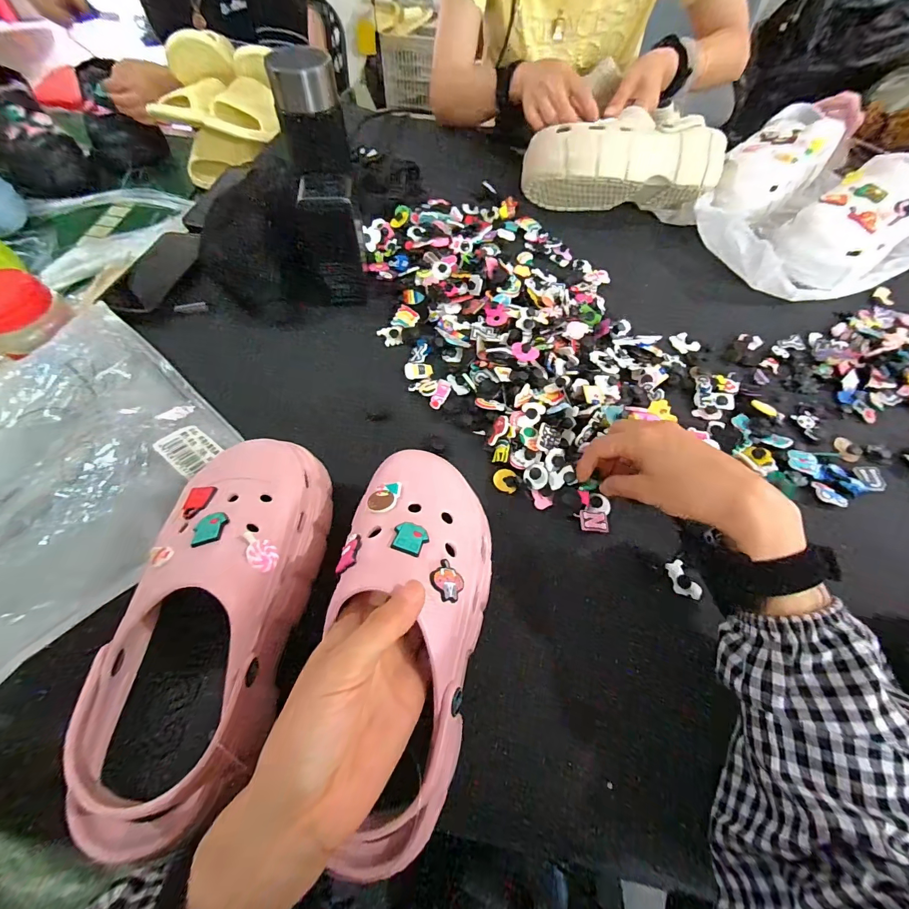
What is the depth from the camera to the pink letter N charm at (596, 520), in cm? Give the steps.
Edges: (579, 521), (608, 521)
Physical span parallel to the image plane: about 2.7 cm
Span in the image = 608 - 579 = 29 px
Focal length: about 400 px
Depth = focal length * physical span / span in the image = 400 * 2.7 / 29 = 37.2 cm
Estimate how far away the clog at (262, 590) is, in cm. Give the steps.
Edges: (287, 443), (108, 866)
Physical span parallel to the image plane: about 30.6 cm
Span in the image = sqrt((287 - 108)^2 + (866 - 443)^2) = 459 px
Depth = focal length * physical span / span in the image = 400 * 30.6 / 459 = 26.7 cm
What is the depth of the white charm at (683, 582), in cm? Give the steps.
Edges: (669, 562), (697, 601)
Physical span parallel to the image plane: about 4.3 cm
Span in the image = sqrt((697 - 669)^2 + (601 - 562)^2) = 48 px
Depth = focal length * physical span / span in the image = 400 * 4.3 / 48 = 35.8 cm
